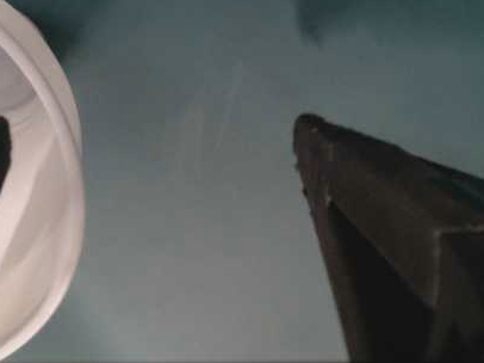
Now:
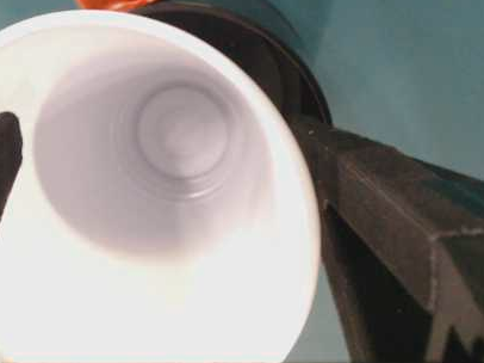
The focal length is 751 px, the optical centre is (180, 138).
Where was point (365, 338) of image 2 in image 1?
on the gripper
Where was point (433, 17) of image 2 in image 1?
out of view
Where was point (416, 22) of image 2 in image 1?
out of view
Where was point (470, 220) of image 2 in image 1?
on the gripper
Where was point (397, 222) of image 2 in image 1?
on the gripper
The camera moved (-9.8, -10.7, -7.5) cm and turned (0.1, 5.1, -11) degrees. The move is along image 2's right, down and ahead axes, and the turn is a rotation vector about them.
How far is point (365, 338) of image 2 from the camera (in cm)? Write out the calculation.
Same point in image 1: it moves with the camera, so can't triangulate
Estimated depth: about 9.9 cm
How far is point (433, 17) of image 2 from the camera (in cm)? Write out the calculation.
Same point in image 1: out of view, so can't triangulate
Estimated depth: about 22.5 cm
